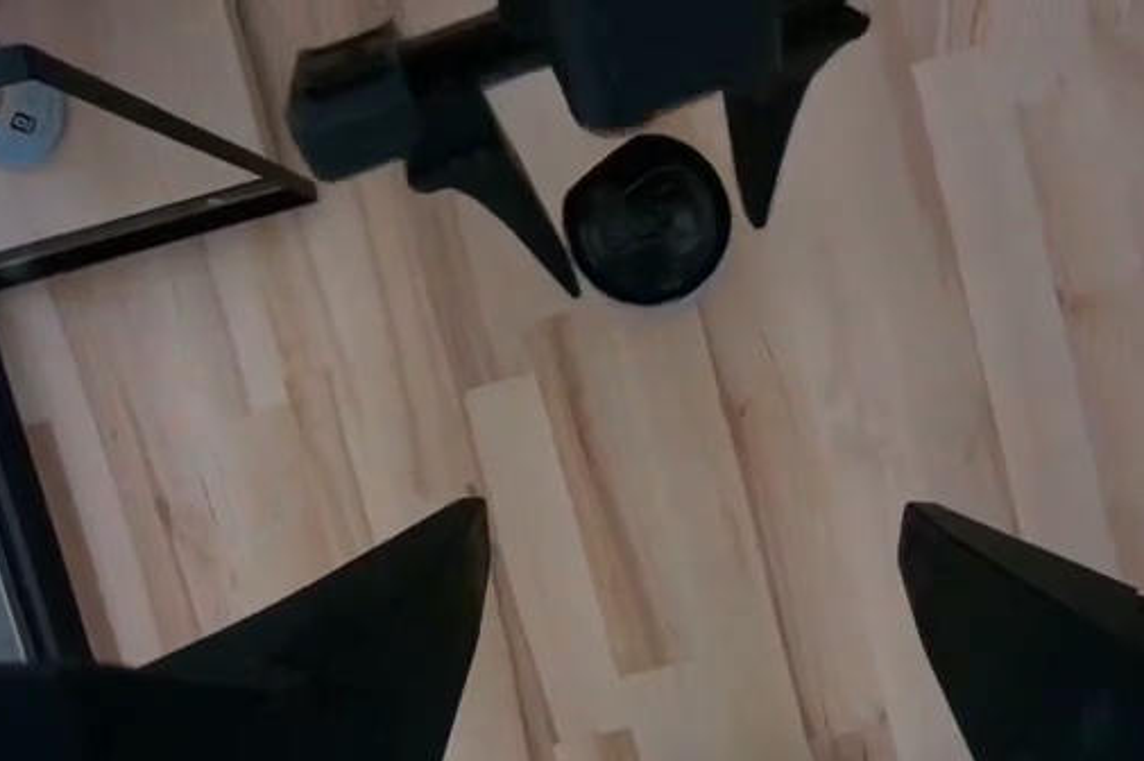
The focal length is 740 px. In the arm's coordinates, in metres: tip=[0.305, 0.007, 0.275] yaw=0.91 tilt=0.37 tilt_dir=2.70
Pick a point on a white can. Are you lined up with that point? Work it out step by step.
White can: pixel (1, 125)
Where the gripper would land: (716, 454)
Gap right in the image ≈ -0.316 m
Gap up in the image ≈ 0.152 m
Image right, in the arm's axes = (cos(yaw), sin(yaw)) = (cos(0.91), sin(0.91)) = (0.614, 0.790)
Image up, in the arm's axes = (-sin(yaw), cos(yaw)) = (-0.790, 0.614)
Move = gap right * image right + gap up * image up = -0.316 * (0.614, 0.790) + 0.152 * (-0.790, 0.614) = (-0.314, -0.156) m
Target = tip + move = (0.305, 0.007) + (-0.314, -0.156) = (-0.009, -0.149) m
Length of the move = sqrt((-0.314)^2 + (-0.156)^2) = 0.351 m
Lined up (within 0.02 m)? 0.351 >= 0.02, so no
